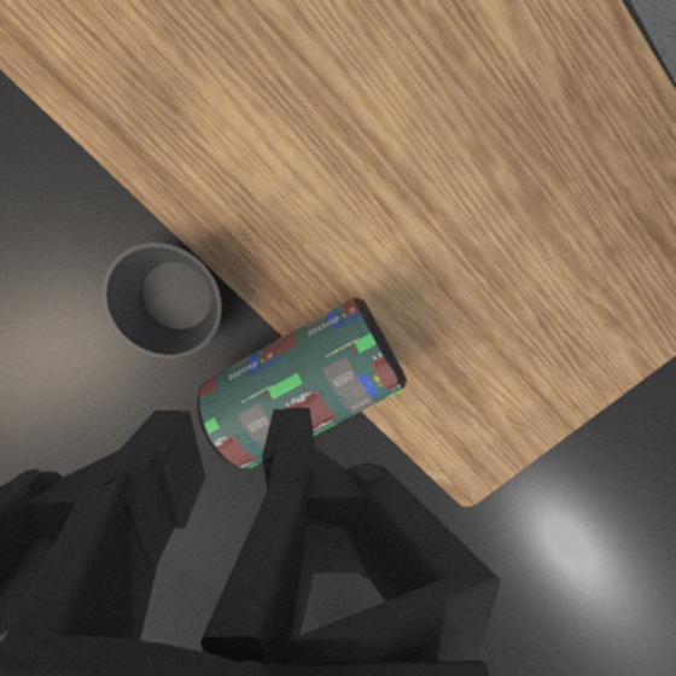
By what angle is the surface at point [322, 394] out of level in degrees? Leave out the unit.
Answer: 1
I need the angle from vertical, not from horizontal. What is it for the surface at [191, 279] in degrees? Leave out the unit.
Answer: 90
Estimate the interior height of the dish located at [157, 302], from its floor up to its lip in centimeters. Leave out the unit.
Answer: 2.4
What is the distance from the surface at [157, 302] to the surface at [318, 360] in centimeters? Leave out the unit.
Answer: 12.9
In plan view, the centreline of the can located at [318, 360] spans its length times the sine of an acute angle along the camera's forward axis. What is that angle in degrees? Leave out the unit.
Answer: 29
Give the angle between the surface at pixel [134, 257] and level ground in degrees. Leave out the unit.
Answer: 64
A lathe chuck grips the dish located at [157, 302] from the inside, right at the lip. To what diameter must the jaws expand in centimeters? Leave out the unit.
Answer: 6.9
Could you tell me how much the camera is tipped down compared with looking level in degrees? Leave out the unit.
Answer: 74
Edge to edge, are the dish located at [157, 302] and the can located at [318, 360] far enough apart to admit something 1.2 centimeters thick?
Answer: Yes
